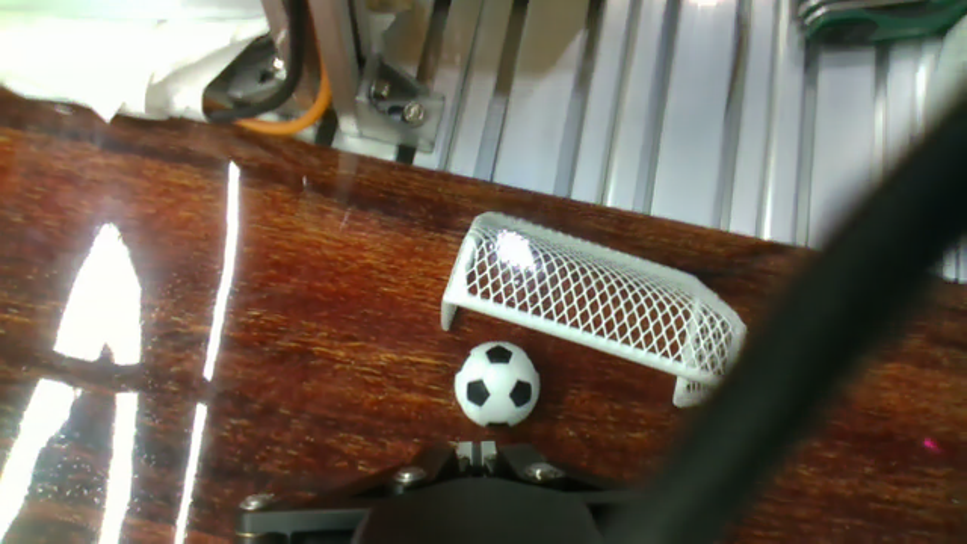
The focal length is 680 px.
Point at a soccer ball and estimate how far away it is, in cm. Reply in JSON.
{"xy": [499, 380], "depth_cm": 26.9}
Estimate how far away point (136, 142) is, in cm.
31.8
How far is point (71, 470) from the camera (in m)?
0.278
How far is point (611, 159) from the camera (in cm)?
34.1
